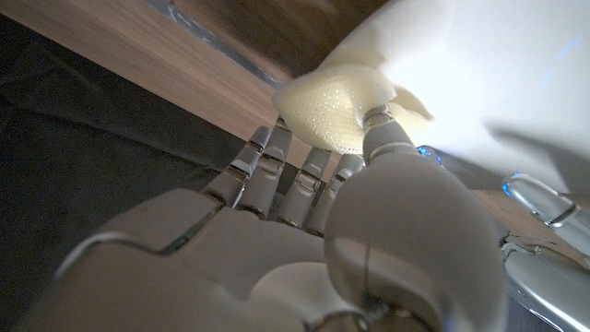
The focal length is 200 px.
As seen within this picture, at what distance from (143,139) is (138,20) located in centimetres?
20.2

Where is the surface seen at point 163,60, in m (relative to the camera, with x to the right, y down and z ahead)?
(-0.153, -0.118, 0.232)

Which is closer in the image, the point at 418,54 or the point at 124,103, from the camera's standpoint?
the point at 418,54

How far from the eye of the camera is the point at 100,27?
0.214 metres

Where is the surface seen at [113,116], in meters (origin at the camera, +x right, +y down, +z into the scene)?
(-0.288, -0.082, 0.319)

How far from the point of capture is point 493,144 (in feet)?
0.563

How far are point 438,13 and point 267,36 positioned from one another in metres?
0.104

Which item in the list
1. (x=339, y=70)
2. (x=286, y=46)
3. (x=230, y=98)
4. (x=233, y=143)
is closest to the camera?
(x=339, y=70)

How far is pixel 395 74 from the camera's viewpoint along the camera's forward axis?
4.78 inches

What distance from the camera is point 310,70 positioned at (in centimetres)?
16.8

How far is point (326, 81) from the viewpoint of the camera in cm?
10.8

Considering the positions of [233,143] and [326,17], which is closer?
[326,17]

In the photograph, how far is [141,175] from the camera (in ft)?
1.081

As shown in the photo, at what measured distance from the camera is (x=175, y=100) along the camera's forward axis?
33.6cm

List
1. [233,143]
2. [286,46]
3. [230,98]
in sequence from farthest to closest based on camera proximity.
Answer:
[233,143]
[230,98]
[286,46]

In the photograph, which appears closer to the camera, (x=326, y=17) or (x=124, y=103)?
(x=326, y=17)

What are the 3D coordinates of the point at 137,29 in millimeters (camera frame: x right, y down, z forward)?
(-152, -126, 193)

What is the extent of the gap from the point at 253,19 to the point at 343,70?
0.080m

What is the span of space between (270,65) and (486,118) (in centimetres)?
17.0

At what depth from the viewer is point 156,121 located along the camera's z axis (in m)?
0.341

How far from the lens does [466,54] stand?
11.0cm

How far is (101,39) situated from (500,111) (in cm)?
38.8

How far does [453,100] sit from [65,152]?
0.474 m
